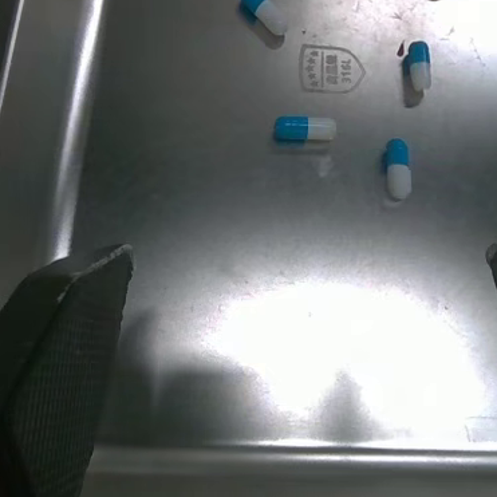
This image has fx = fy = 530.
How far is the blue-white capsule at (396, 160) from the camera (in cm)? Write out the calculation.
Physical size ≈ 2.1 cm
Endpoints: (395, 138), (400, 200)
Size in pixels = √((400 − 395)² + (200 − 138)²) = 62 px
Depth = focal length × physical size / size in pixels = 530 × 2.1 / 62 = 18.0 cm
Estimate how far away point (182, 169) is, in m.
0.17
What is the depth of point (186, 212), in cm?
16.3
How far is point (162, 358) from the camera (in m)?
0.15
